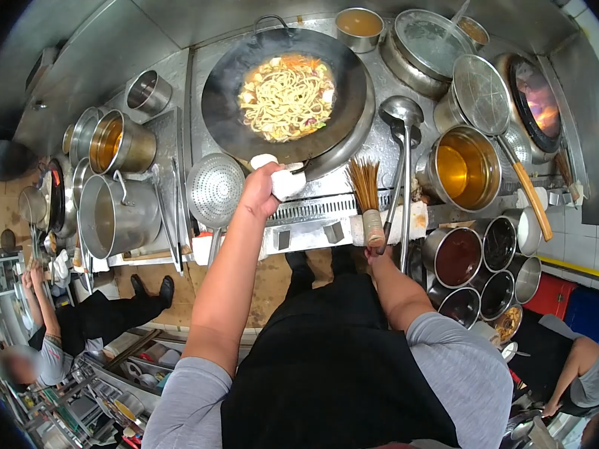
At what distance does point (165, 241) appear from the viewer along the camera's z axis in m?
0.707

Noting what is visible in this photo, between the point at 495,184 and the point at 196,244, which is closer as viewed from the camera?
the point at 495,184

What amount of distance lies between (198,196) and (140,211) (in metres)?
0.234

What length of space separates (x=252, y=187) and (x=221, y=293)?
0.206m

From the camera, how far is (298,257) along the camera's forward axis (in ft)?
4.934

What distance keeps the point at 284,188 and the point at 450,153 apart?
532mm

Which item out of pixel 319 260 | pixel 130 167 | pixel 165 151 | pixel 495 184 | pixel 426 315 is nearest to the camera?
pixel 426 315

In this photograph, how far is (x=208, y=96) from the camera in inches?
21.15

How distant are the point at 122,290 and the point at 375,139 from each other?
223.2 cm

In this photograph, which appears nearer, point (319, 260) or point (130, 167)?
point (130, 167)

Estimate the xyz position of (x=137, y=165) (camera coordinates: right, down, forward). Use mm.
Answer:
(-576, -207, 649)

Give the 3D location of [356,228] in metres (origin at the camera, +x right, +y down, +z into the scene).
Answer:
(0.164, 0.011, 0.656)

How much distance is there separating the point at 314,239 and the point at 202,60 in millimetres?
874

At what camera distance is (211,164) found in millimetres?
723

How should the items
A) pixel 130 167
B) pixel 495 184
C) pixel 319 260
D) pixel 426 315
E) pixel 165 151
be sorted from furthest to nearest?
pixel 319 260 > pixel 165 151 > pixel 130 167 > pixel 495 184 > pixel 426 315

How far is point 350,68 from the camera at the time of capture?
506 millimetres

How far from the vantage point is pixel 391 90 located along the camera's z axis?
0.678 metres

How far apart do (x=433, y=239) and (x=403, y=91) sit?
53.5 centimetres

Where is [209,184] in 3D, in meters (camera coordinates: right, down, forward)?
(-0.312, -0.139, 0.751)

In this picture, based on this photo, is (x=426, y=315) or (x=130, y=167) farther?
(x=130, y=167)

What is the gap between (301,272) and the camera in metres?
1.370

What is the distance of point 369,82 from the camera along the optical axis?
0.599 m

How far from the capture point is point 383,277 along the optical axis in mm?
587
